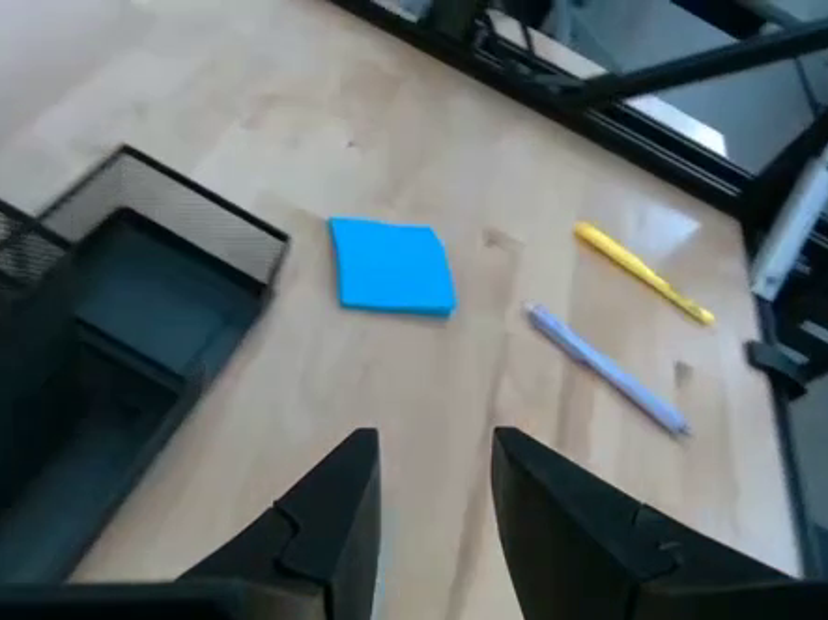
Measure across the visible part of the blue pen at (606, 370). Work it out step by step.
Actual span ≈ 13.9 cm
Edge pixels: (526, 308), (687, 432)
Span in pixels = sqrt((687 - 526)^2 + (432 - 308)^2) = 203 px
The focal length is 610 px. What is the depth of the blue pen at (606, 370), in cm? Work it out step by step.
Distance from the camera = focal length * actual span / span in pixels = 610 * 13.9 / 203 = 41.8 cm
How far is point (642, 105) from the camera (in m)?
0.667
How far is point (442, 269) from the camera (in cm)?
40.8
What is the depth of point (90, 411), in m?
0.284
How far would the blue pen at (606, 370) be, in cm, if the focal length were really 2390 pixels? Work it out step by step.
Distance from the camera = focal length * actual span / span in pixels = 2390 * 13.9 / 203 = 163.7 cm
